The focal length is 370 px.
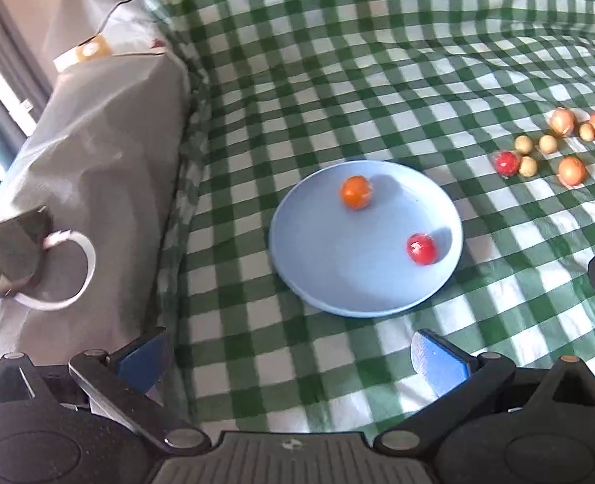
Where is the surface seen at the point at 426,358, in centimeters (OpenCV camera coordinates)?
(4.7, 4.2, 12.2)

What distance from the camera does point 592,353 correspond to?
0.861ft

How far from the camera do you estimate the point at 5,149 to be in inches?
25.15

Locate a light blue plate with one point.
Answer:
(335, 279)

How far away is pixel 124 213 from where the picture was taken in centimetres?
33.4

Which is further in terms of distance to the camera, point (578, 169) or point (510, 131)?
point (510, 131)

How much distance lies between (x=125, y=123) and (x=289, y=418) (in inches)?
14.09

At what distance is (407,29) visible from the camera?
59.0cm

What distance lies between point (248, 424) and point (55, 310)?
0.189 meters

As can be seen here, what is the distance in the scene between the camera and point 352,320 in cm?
34.0

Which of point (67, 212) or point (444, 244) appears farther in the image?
point (444, 244)

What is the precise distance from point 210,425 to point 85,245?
0.189 meters

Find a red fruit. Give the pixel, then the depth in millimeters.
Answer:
[422, 249], 346 millimeters

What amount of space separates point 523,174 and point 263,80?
1.477ft

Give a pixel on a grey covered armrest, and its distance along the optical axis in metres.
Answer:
(98,150), 0.338 metres

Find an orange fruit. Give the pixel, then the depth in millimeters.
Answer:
(356, 192), 396 millimeters

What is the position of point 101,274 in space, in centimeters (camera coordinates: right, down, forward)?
(-16.2, 2.6, 27.2)

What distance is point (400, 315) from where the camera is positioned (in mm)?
335

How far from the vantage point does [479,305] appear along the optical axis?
0.323 m

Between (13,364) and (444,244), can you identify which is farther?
(444,244)

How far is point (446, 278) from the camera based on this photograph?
0.322 m
